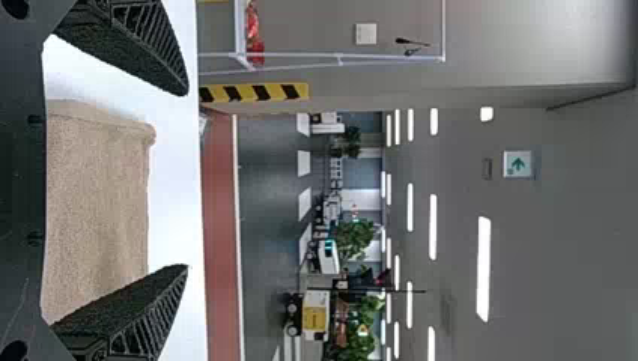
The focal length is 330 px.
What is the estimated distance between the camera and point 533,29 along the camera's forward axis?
1.891m

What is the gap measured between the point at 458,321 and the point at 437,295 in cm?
114.7

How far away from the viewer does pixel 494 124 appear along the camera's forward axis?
368.8cm

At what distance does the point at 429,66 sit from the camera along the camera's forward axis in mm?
1967

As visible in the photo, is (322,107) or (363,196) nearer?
(322,107)

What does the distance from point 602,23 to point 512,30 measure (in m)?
0.487

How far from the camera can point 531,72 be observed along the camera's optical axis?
1907 mm

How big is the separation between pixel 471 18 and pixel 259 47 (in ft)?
4.185

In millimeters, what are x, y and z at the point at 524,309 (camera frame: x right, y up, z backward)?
(1962, -1245, -3086)

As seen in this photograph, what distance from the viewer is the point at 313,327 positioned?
5223 mm

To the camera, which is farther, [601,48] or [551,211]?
[551,211]

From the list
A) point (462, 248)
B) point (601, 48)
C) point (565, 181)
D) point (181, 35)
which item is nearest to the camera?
point (181, 35)

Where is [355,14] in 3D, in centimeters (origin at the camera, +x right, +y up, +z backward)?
(22.6, 101.8, -200.1)

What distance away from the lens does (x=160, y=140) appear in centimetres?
43.2

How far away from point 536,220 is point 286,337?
4.126 metres

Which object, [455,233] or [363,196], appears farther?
[363,196]

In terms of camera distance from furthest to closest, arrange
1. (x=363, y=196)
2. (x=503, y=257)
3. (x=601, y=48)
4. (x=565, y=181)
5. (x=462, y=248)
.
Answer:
1. (x=363, y=196)
2. (x=462, y=248)
3. (x=503, y=257)
4. (x=565, y=181)
5. (x=601, y=48)

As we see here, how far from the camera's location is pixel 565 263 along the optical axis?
2.493 m

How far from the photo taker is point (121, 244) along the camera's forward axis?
0.358m

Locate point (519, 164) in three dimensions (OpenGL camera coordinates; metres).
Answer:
(1.757, 0.126, -2.834)

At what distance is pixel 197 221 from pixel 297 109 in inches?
83.77

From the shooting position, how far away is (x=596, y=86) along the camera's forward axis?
192.1cm

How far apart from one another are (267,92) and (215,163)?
911mm
